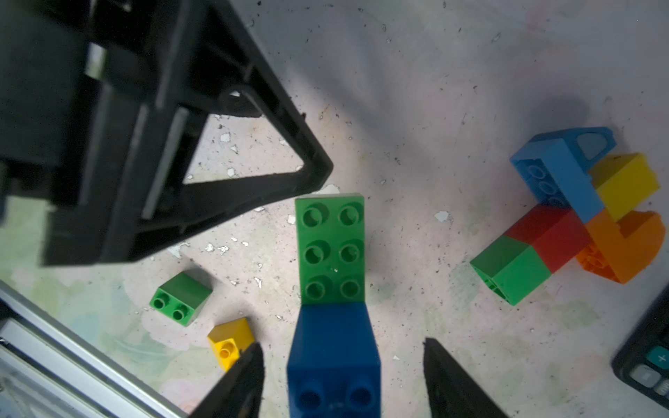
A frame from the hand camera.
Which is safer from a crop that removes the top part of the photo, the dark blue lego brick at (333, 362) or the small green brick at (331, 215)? the dark blue lego brick
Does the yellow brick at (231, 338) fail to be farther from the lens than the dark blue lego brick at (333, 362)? no
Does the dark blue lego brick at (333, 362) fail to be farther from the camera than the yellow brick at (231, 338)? yes
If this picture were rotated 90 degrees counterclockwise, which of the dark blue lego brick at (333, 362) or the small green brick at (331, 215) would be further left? the small green brick
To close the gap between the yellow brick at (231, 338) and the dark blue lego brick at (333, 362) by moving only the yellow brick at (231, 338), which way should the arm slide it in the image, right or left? right
